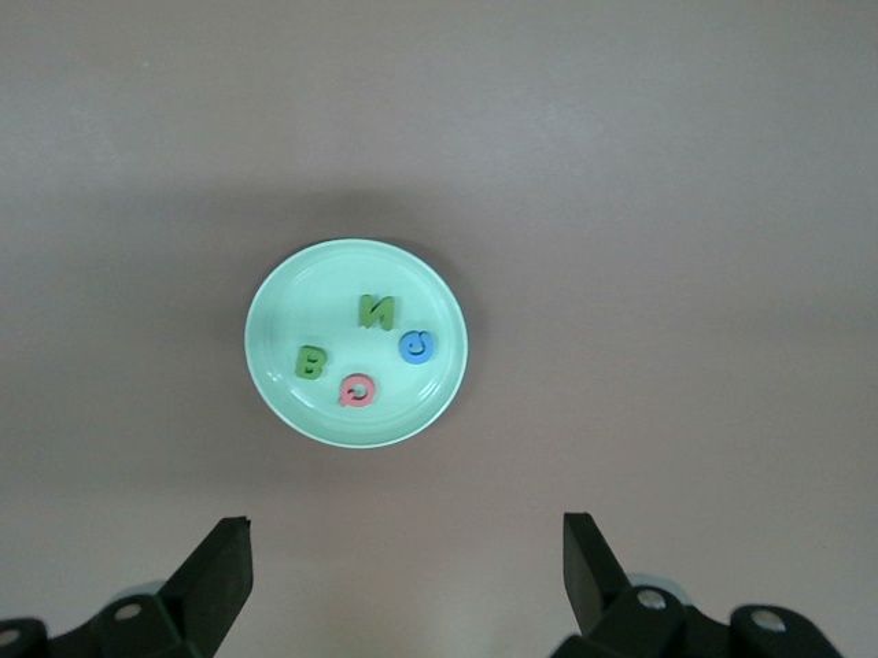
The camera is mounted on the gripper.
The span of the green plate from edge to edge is 197 mm.
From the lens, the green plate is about 496 mm away.
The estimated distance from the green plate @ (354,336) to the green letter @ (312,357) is 45 mm.
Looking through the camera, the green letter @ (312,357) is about 499 mm away.
